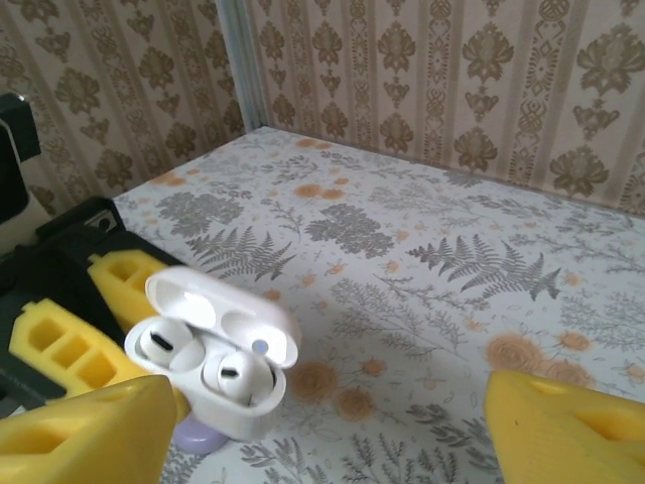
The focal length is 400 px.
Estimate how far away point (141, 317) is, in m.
0.154
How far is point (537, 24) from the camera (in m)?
0.464
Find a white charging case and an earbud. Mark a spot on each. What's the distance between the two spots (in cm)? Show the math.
White charging case: at (227, 317), depth ≈ 13.2 cm
Earbud: at (238, 375), depth ≈ 12.5 cm
Difference across the image ≈ 1.8 cm
Depth difference = 13.2 − 12.5 = 0.7 cm
Straight-line distance = √(difference across the image² + depth difference²) = √(1.8² + 0.7²) = 1.9 cm
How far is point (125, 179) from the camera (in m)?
0.733
